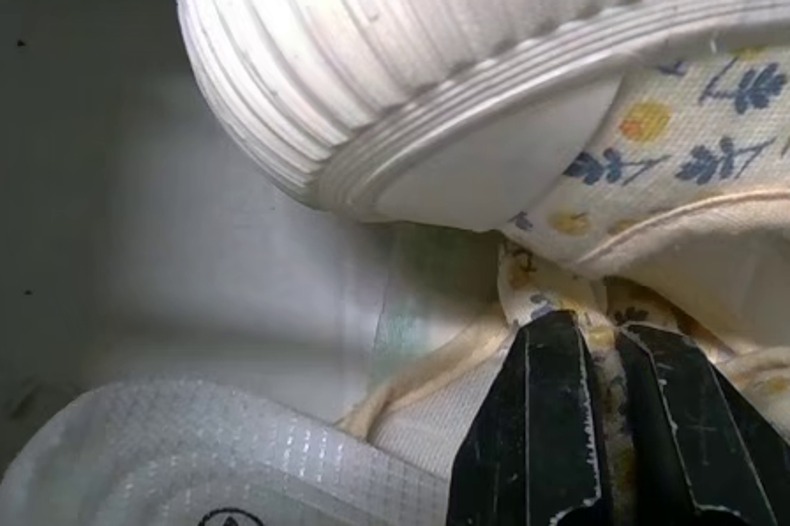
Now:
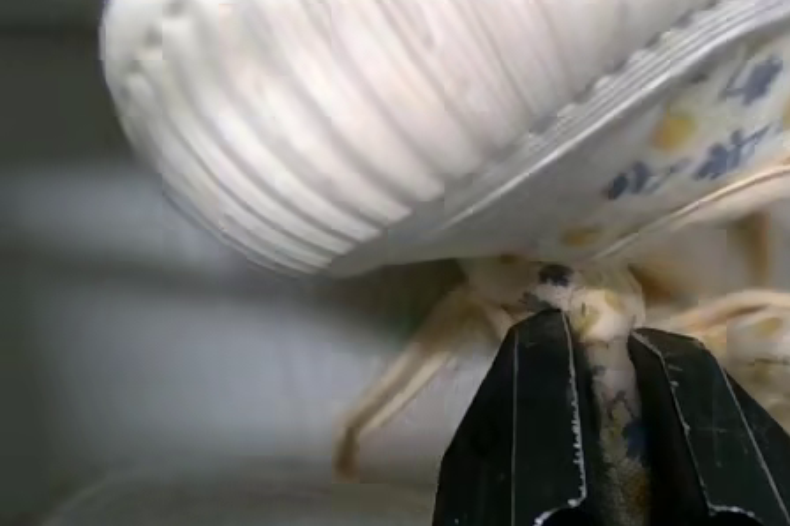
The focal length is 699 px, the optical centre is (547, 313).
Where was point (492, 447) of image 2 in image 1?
on the gripper
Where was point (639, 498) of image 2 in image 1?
moved
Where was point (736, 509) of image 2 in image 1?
on the gripper
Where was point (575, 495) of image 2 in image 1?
on the gripper
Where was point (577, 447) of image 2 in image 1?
on the gripper
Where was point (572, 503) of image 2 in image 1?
on the gripper
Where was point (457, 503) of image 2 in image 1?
on the gripper
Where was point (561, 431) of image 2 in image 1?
on the gripper
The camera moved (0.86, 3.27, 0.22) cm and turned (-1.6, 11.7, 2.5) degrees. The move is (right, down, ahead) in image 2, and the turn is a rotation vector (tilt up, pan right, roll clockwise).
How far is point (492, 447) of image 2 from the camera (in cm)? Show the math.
Match in image 1: it moves with the camera, so can't triangulate
Depth ≈ 6.9 cm
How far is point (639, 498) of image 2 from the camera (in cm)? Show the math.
Match in image 1: it moved, so can't triangulate
Depth ≈ 7.8 cm
